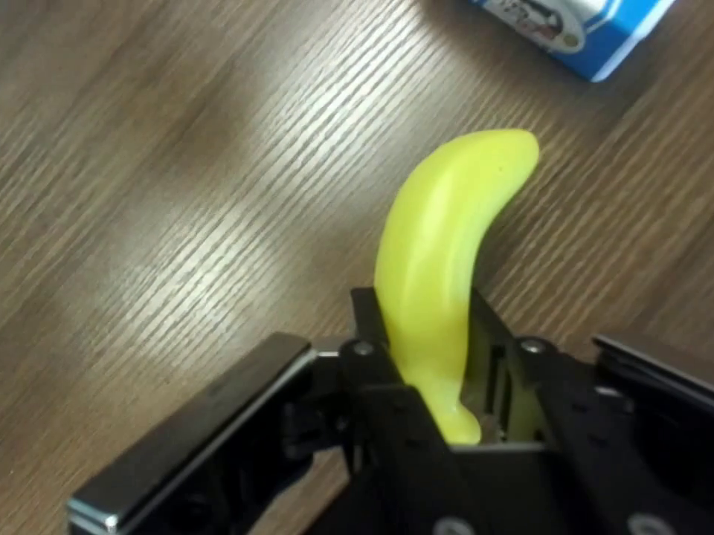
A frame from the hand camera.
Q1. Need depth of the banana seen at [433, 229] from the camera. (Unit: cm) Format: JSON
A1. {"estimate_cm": 16}

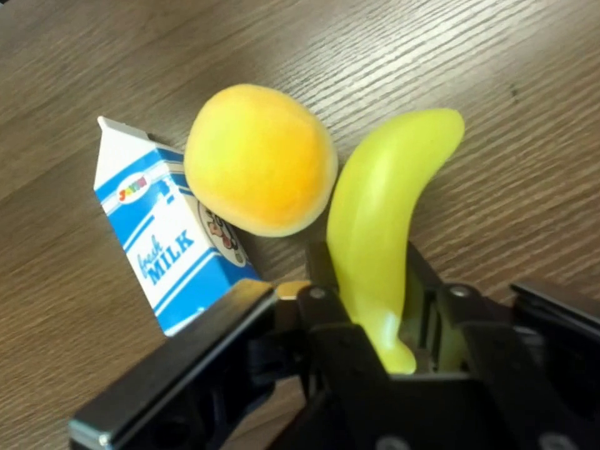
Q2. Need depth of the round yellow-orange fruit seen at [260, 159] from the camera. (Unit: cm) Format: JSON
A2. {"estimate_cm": 18}

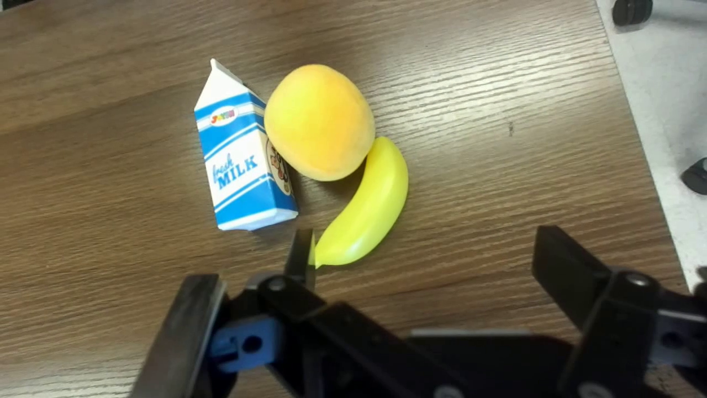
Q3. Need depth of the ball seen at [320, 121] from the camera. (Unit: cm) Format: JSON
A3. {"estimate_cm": 22}

